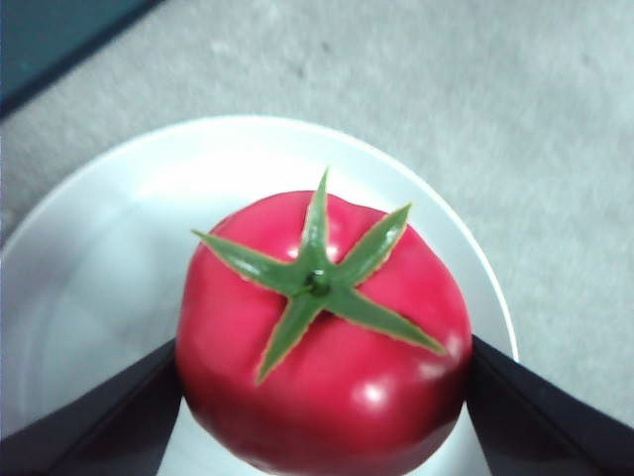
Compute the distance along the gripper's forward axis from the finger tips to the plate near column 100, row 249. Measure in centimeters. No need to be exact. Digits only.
5
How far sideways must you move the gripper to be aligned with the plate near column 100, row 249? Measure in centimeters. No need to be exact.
left by 9
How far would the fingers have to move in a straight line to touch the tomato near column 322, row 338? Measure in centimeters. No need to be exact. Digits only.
3
